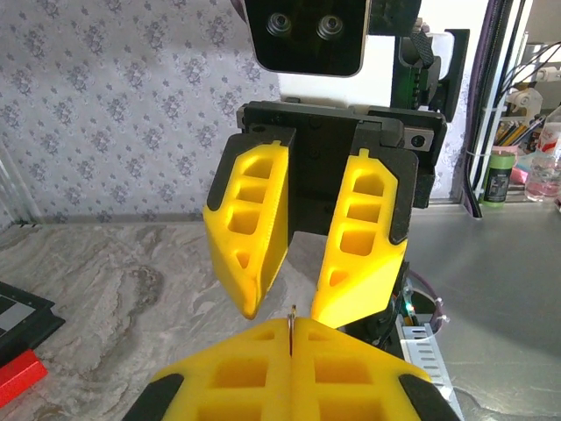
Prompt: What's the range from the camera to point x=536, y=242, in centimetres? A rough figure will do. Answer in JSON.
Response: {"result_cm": 61}

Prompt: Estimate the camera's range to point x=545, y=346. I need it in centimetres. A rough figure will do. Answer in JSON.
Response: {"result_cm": 44}

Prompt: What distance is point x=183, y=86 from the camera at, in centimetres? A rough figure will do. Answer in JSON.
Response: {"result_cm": 66}

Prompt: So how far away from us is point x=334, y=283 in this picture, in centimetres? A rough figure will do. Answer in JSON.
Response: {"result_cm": 11}

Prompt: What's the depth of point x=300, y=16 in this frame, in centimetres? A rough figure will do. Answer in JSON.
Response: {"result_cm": 12}

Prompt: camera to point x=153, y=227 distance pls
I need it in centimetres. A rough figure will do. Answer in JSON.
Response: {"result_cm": 73}

